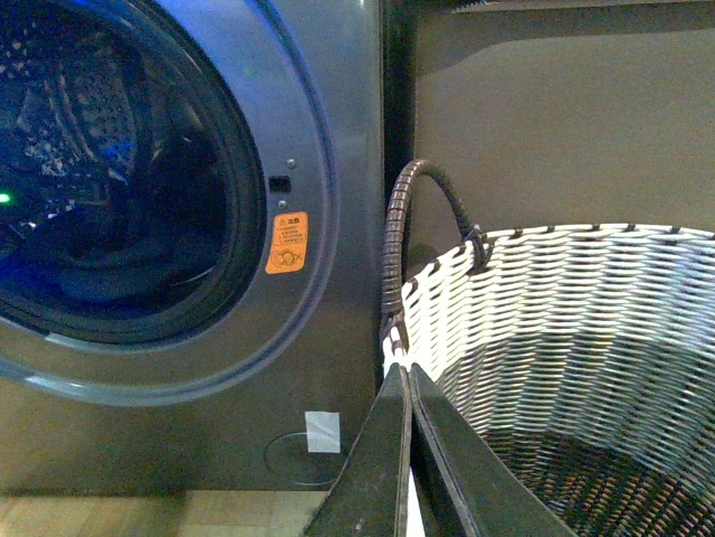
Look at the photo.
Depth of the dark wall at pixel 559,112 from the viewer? 14.2 inches.
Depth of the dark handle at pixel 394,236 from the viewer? 10.0 inches.
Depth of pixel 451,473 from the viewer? 2.7 inches.
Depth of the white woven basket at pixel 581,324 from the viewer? 18.1 inches.
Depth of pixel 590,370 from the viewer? 19.1 inches.
